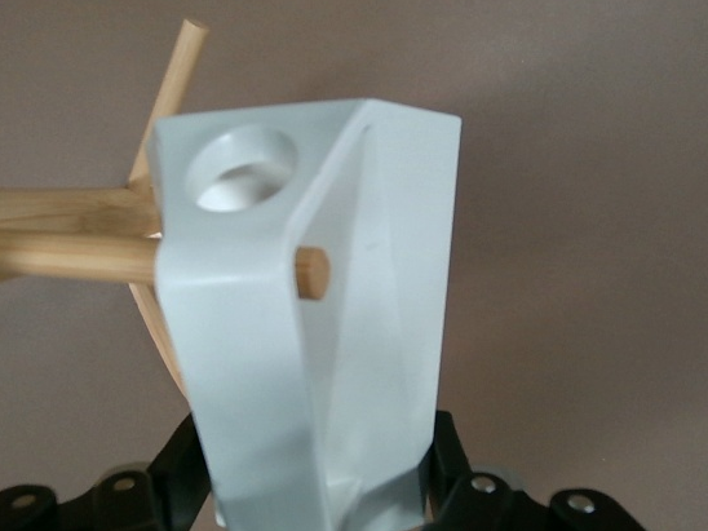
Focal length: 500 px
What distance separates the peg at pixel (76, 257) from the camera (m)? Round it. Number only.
0.10
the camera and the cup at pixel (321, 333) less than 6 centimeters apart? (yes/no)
no
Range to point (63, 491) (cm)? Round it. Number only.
38
